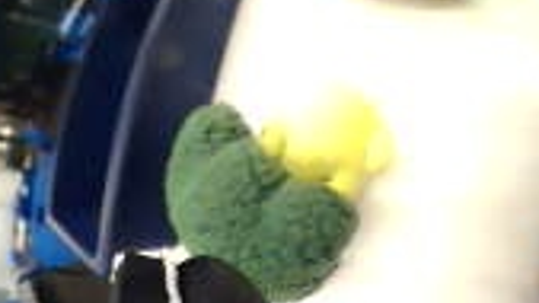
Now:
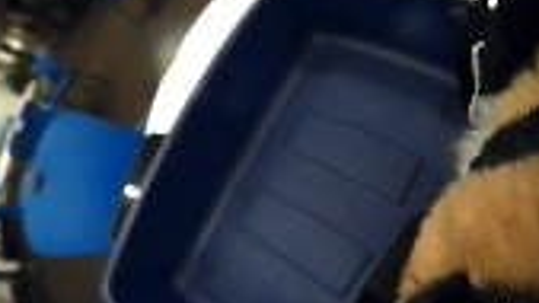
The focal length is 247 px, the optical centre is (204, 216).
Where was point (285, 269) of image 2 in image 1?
hidden
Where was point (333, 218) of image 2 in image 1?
hidden
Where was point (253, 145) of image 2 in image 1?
[125, 93]
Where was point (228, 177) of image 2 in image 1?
[114, 119]
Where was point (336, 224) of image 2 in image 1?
hidden
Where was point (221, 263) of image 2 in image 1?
hidden
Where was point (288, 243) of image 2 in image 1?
hidden
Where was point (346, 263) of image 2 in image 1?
hidden
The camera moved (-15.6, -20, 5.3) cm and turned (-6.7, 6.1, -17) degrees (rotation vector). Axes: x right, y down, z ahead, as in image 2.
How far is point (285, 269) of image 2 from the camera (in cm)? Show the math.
Match in image 1: hidden, so can't triangulate
Depth ≈ 23.8 cm
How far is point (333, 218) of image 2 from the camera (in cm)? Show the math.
Match in image 1: hidden, so can't triangulate
Depth ≈ 22.0 cm
